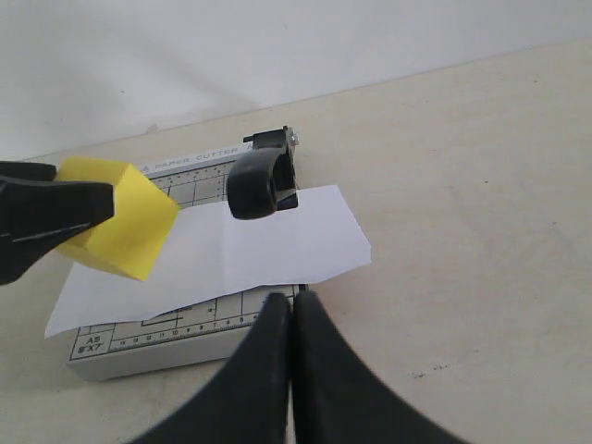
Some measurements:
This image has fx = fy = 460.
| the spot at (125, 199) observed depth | 0.302 meters |
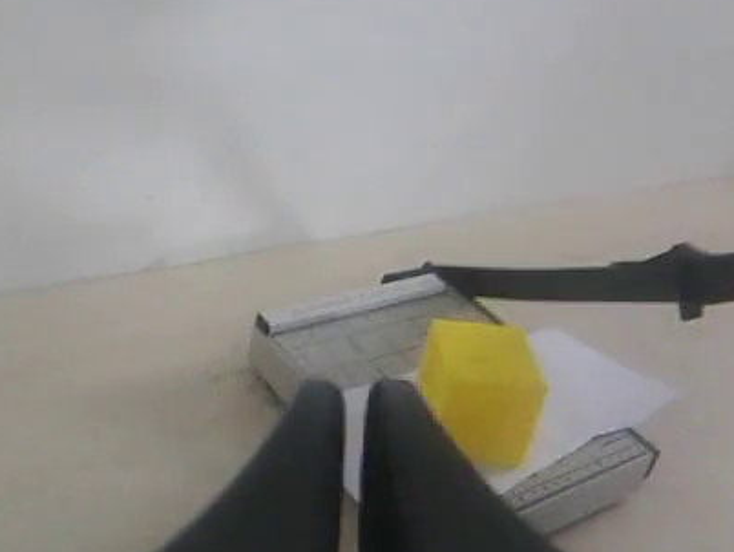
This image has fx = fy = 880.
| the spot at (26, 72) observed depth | 0.585 meters |
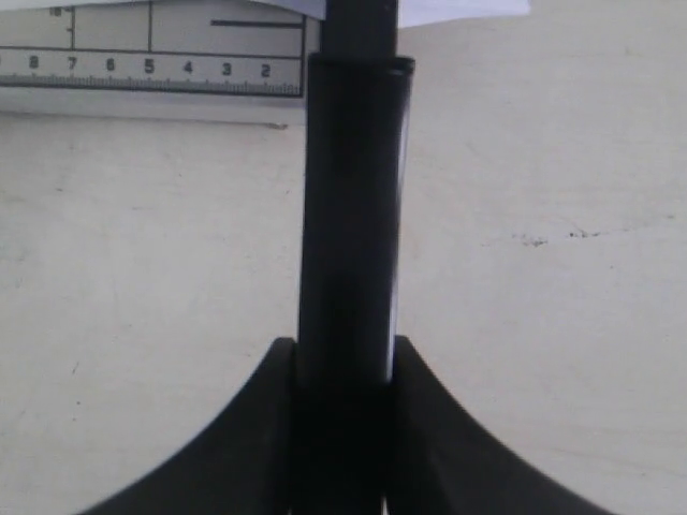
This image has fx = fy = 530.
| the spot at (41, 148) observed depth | 0.179 meters |
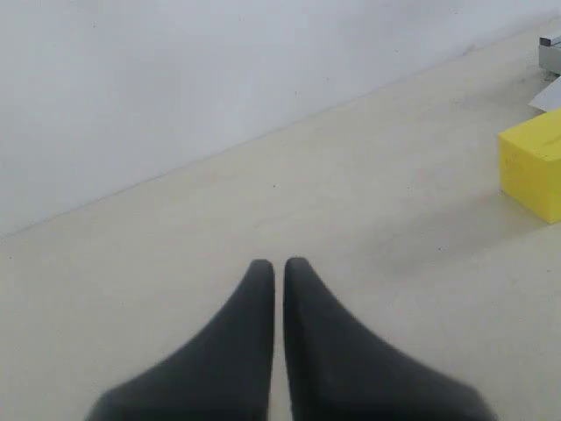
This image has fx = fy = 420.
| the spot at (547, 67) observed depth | 0.525 meters |
